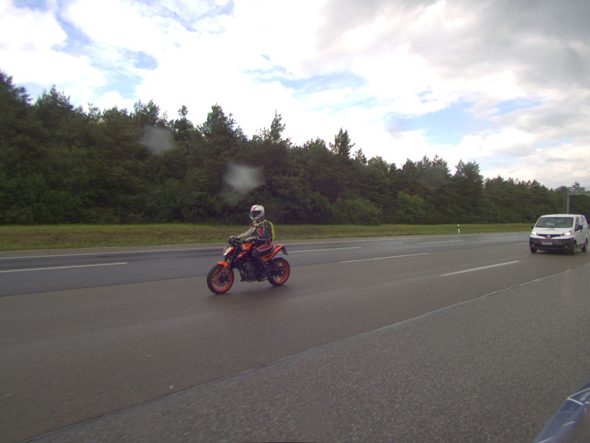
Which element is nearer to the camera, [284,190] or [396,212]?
[284,190]

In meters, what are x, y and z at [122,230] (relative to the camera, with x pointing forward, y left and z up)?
(23.22, 11.09, -0.58)

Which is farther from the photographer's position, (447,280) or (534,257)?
(534,257)

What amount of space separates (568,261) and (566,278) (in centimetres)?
484

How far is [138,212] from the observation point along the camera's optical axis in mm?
28536

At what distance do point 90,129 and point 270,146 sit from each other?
16.5 m

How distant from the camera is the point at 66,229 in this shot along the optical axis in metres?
21.3

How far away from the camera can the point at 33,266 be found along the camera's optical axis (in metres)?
10.4

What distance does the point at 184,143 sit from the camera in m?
38.1

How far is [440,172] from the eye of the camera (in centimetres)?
6265

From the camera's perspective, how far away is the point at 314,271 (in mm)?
10189

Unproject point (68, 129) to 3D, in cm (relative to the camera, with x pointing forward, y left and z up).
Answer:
(2919, 1840, 717)

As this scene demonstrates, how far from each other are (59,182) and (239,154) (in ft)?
45.7

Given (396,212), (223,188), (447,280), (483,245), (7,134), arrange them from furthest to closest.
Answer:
1. (396,212)
2. (223,188)
3. (7,134)
4. (483,245)
5. (447,280)

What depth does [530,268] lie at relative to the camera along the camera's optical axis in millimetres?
11265

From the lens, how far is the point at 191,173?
3209cm

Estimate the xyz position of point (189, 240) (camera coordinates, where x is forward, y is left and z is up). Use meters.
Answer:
(21.27, 6.16, -1.07)

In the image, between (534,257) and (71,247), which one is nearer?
(534,257)

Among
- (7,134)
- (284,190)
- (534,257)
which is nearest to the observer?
(534,257)

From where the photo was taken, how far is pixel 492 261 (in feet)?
43.2

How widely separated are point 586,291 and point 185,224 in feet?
84.6

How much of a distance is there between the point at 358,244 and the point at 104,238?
15098mm

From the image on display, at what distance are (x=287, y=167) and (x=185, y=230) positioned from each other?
15729mm
